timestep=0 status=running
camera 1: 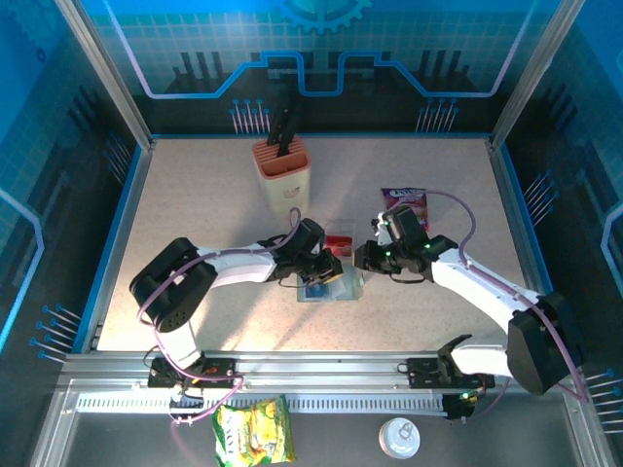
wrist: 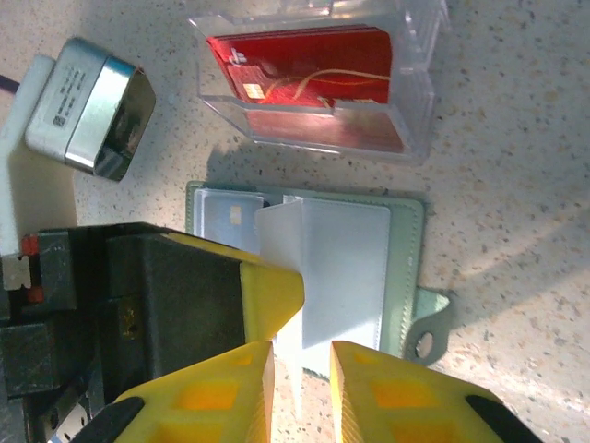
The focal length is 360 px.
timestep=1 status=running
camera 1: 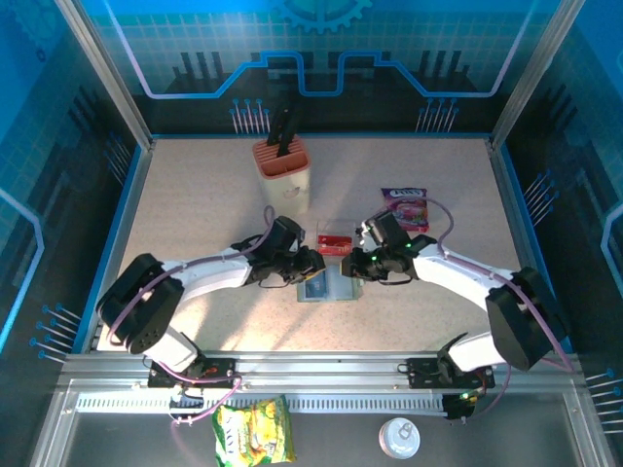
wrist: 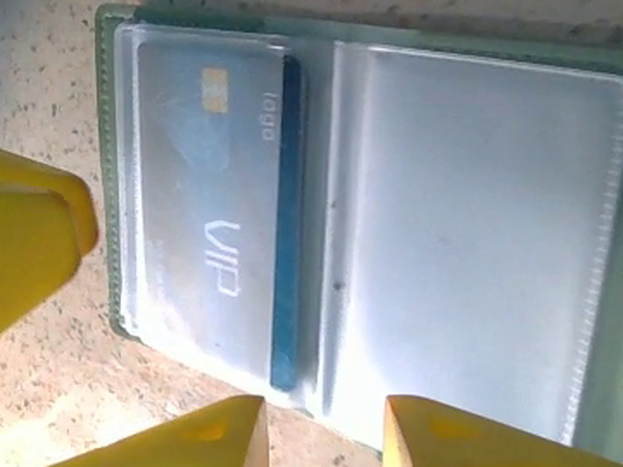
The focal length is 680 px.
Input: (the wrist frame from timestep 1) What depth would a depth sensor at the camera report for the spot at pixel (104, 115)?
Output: ~198mm
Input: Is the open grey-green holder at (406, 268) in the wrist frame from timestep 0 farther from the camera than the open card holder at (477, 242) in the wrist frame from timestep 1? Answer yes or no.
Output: yes
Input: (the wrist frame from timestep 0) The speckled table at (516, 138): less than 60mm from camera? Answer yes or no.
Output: no
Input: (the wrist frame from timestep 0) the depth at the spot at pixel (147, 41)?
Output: ~271mm
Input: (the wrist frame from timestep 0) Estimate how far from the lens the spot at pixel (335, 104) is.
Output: ~154mm
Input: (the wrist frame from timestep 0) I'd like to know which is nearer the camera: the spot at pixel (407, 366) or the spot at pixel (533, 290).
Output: the spot at pixel (407, 366)
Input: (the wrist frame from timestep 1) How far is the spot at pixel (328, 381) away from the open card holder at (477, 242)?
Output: ~57mm
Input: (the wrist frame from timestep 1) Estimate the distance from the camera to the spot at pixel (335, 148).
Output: ~151mm
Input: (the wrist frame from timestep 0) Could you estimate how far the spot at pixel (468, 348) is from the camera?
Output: ~159mm
